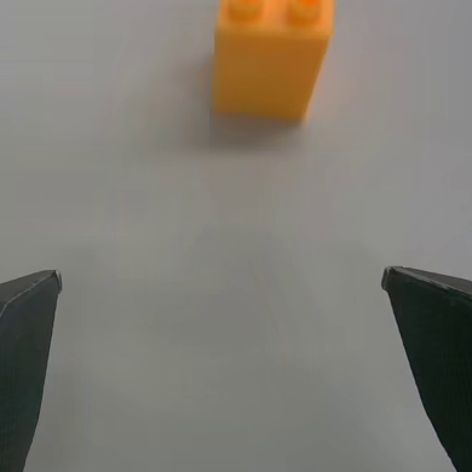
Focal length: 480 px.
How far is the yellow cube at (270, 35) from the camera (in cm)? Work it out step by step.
True size ≈ 2.9 cm
Edges: (215, 33), (329, 39)
Size in pixels = √((329 − 215)² + (39 − 33)²) = 114 px
Distance = focal length × true size / size in pixels = 480 × 2.9 / 114 = 12.2 cm
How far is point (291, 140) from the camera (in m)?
0.145
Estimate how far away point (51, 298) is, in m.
0.094
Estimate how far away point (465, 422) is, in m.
0.073
